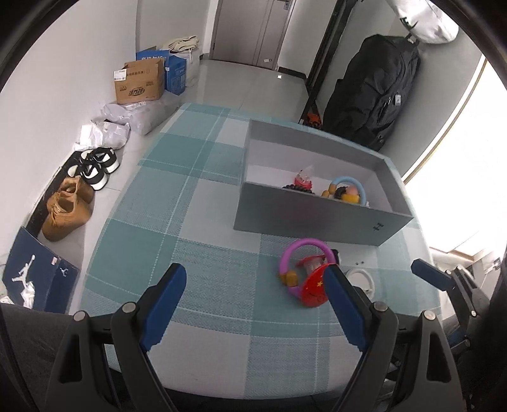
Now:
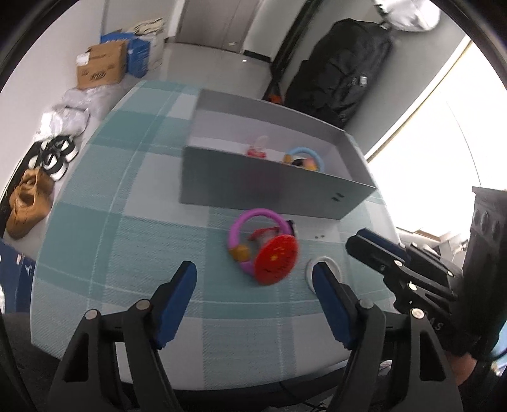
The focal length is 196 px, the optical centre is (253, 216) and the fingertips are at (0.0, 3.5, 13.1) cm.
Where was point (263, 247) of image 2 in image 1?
[311, 273]
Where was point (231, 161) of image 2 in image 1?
[285, 197]
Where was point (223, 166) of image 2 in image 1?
[277, 200]
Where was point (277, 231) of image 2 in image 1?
[323, 259]
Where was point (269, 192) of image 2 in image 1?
[316, 222]
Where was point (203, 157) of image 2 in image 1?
[259, 193]
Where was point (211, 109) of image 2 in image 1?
[261, 139]
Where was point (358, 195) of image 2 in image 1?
[397, 224]
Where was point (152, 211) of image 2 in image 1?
[207, 236]
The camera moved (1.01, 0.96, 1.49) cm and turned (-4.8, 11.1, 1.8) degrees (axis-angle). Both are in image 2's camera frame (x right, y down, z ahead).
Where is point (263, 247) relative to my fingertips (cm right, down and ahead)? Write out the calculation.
Same point in image 1: (311, 273)
Lens distortion: small
Without the rotation = (311, 273) rotated by (4.8, -11.1, -1.8) degrees = (272, 253)
Disparity in x = 272 - 263 = 9 px, too small to triangulate
Estimated depth ≈ 13.2 cm
Right of the camera = (x - centre x) * depth / focal length = (263 - 253) * 13.2 / 196 = 0.7 cm
Down from the camera = (y - centre y) * depth / focal length = (247 - 216) * 13.2 / 196 = 2.1 cm
From the fingertips = (right, down, depth) - fingertips = (0.7, 2.1, 13.2) - (0.0, 3.5, 13.1) = (0.7, -1.4, 0.1) cm
Is that point where the fingertips would close? maybe
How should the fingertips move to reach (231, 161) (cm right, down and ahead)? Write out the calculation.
Same point in image 1: (285, 197)
Lens distortion: too large to triangulate
Estimated depth ≈ 12.3 cm
Right of the camera = (x - centre x) * depth / focal length = (231 - 253) * 12.3 / 196 = -1.4 cm
Down from the camera = (y - centre y) * depth / focal length = (161 - 216) * 12.3 / 196 = -3.5 cm
From the fingertips = (right, down, depth) - fingertips = (-1.4, -3.5, 12.3) - (0.0, 3.5, 13.1) = (-1.4, -7.0, -0.8) cm
Is that point where the fingertips would close? no
